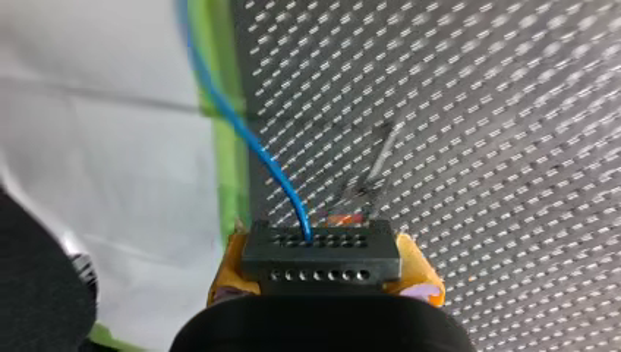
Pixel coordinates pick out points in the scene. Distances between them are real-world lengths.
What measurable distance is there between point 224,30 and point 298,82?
0.278 ft

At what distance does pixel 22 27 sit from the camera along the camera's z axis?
0.503 metres

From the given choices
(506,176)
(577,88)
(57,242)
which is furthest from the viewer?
(57,242)

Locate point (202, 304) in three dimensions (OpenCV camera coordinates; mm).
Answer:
(-156, 165, 630)

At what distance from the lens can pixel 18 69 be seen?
0.538 meters

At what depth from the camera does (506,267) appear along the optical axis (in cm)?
43.6

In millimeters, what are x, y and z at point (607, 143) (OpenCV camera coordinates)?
(236, -36, 355)

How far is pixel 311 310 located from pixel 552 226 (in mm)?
387

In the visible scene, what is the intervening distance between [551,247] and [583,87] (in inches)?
5.90

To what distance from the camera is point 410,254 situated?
0.396ft

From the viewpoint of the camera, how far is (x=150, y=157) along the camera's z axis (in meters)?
0.533

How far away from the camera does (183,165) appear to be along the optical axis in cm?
51.9

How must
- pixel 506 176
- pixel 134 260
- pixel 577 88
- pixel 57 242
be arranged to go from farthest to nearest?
1. pixel 57 242
2. pixel 134 260
3. pixel 506 176
4. pixel 577 88

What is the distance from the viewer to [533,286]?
0.437 m

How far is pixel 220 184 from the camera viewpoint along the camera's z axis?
0.509 metres

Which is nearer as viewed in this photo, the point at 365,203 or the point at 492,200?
the point at 492,200

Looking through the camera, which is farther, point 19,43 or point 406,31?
point 19,43

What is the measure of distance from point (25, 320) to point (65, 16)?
0.443 metres

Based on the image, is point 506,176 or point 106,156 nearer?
point 506,176

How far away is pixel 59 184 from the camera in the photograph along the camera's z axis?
624 millimetres

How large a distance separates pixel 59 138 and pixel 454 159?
48.9 cm

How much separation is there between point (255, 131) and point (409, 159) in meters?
0.160

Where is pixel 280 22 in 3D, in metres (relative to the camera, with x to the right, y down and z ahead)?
(-0.029, -0.148, 0.396)
